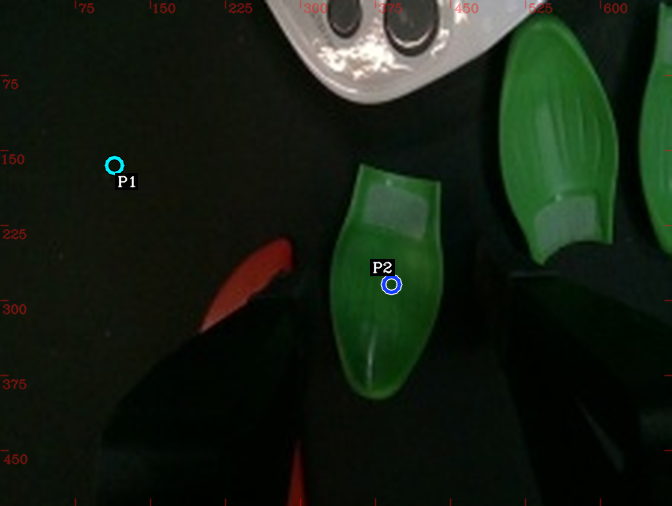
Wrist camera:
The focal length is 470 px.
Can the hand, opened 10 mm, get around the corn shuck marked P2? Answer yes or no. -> No
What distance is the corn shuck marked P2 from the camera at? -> The corn shuck marked P2 is at a depth of 135 mm.
